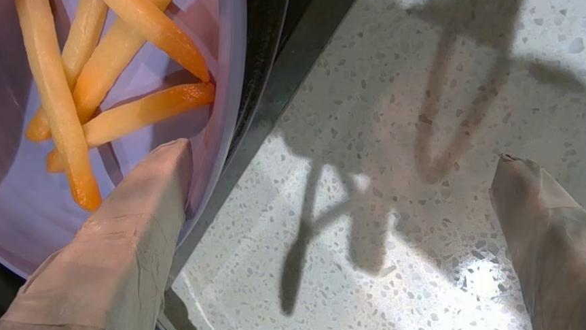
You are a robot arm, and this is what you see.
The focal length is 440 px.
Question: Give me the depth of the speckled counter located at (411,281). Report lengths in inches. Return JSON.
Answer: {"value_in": 7.9}

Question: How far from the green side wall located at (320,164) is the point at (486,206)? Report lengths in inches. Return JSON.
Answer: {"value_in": null}

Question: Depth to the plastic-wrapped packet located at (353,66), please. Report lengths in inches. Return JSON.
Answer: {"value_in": null}

